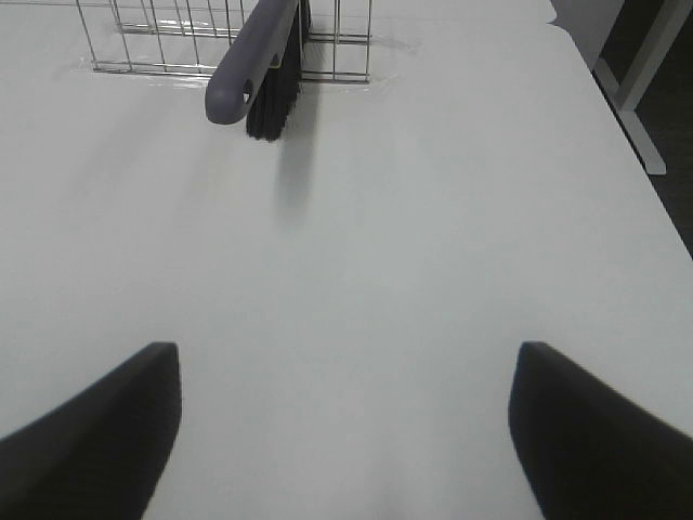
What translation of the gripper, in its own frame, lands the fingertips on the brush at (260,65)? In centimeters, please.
6 centimeters left, 5 centimeters up, 31 centimeters forward
